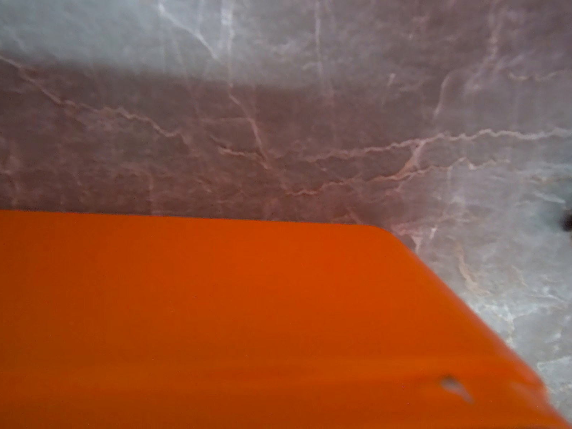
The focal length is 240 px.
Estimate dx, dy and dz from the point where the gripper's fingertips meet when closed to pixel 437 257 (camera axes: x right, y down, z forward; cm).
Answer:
(5.7, -3.3, 0.1)

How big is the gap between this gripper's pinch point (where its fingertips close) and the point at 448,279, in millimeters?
69

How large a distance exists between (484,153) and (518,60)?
2.7 centimetres

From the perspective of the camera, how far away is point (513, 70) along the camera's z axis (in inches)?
2.91

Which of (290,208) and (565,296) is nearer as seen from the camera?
(290,208)

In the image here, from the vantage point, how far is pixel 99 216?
0.08m

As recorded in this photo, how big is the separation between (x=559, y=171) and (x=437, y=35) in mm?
71

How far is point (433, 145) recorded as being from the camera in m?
0.08

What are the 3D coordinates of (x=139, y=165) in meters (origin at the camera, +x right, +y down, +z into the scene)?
(-0.045, -0.014, 0.077)

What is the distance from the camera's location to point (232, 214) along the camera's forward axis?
0.08m

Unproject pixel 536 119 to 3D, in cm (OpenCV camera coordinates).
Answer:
(8.8, -3.1, 8.0)

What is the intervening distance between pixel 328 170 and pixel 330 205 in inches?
0.46

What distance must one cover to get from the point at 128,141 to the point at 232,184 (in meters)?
0.03

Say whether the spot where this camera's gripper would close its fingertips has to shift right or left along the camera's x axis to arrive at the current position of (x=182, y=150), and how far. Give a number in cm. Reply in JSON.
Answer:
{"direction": "left", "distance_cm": 3.7}

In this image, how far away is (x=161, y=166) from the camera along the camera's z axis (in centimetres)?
7.7

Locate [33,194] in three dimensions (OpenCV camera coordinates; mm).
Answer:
(-78, -6, 78)

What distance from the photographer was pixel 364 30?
6.8 centimetres

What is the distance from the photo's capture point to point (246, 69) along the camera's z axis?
0.227 feet

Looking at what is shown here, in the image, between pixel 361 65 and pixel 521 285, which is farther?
pixel 521 285

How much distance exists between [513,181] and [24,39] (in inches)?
6.23

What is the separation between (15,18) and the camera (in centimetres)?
6.2

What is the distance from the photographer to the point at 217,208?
0.273ft

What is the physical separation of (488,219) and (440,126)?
0.142ft

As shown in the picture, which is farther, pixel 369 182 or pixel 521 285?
pixel 521 285
